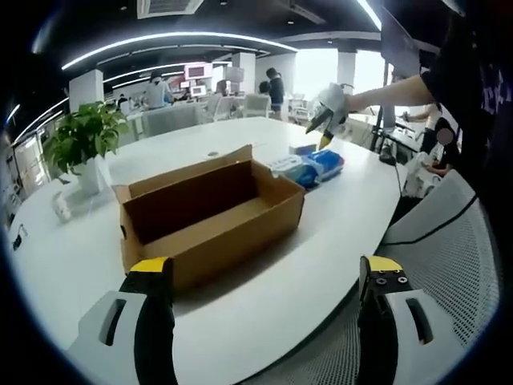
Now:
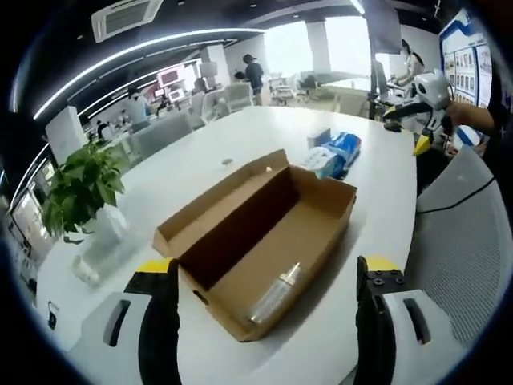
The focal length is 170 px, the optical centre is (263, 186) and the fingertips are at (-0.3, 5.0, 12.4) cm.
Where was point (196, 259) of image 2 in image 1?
[142, 210]
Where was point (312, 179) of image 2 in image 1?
[268, 176]
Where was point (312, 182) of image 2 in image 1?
[268, 179]
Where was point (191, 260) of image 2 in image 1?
[137, 209]
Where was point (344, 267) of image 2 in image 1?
[280, 262]
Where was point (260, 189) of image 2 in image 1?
[215, 171]
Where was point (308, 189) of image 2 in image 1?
[265, 187]
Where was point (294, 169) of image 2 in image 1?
[255, 164]
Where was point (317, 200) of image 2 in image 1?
[271, 198]
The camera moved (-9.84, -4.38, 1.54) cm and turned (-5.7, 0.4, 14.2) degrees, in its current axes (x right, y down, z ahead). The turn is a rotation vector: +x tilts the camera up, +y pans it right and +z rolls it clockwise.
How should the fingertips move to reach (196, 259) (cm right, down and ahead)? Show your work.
In image 1: (142, 210)
Lens distortion: too large to triangulate
Depth ≈ 23.7 cm
Right of the camera ≈ -10.6 cm
Down from the camera ≈ 11.6 cm
From the fingertips = (right, down, depth) - fingertips = (-10.6, 11.6, 23.7) - (-0.3, 5.0, 12.4) = (-10.3, 6.6, 11.3) cm
Would closing now pinch that exact spot? no
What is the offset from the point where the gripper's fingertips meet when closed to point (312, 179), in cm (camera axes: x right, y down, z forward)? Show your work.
In image 1: (268, 176)
Lens distortion: small
Without the rotation = (268, 176) rotated by (5.7, -0.4, -14.2) degrees = (262, 158)
Parallax in x = 262 - 312 = -50 px
Pixels from centre = 262 - 263 = -1 px
Depth = (focal length · move right - pixels from centre · move ahead) / parallax = (170 · (-9.84) - (-1) · 1.54) / (-50) = (-1672.8 - (-1.54)) / (-50) = -1671.26 / (-50) = 33.4 cm
Right of the camera ≈ 9.8 cm
Down from the camera ≈ -1.4 cm
From the fingertips = (right, down, depth) - fingertips = (9.8, -1.4, 33.4) - (-0.3, 5.0, 12.4) = (10.1, -6.4, 21.0) cm
Would closing now pinch that exact spot? no
